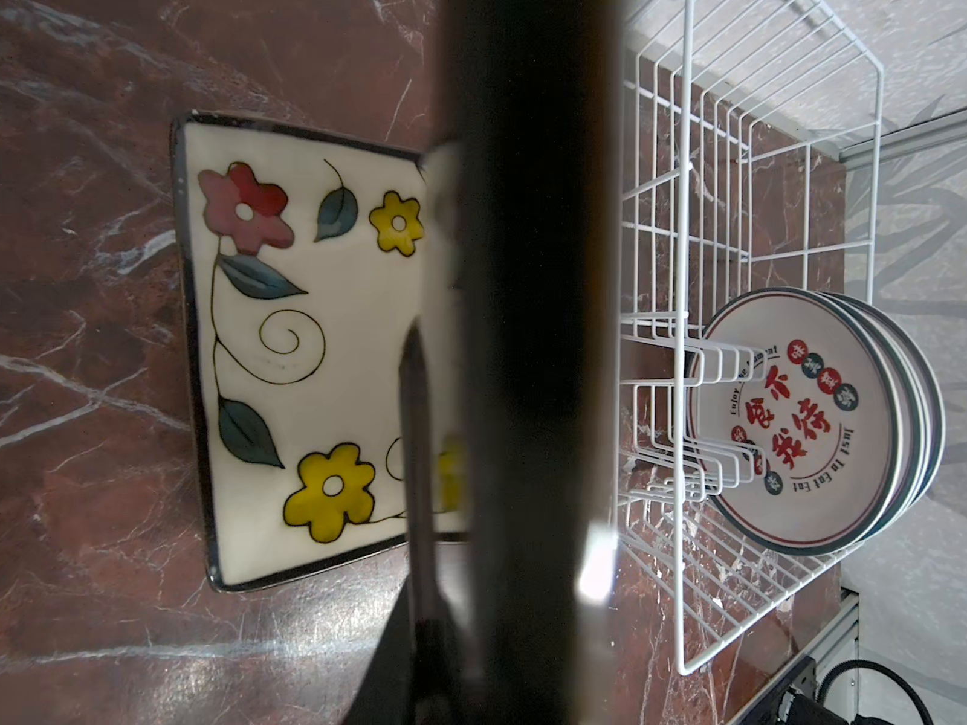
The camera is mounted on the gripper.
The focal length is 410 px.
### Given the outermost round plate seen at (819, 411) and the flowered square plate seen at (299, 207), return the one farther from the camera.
It would be the outermost round plate.

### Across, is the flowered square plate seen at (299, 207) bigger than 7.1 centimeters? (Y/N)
Y.

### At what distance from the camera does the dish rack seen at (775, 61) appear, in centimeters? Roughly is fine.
It's about 47 centimeters away.

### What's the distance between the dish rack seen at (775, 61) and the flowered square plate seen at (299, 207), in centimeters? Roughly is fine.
approx 58 centimeters

